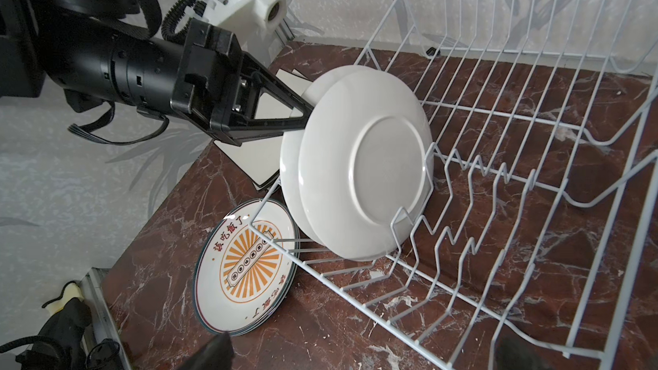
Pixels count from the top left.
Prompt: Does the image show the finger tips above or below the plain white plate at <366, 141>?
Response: below

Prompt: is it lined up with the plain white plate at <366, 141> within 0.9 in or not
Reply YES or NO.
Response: YES

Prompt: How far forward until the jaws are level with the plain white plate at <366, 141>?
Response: 8 in

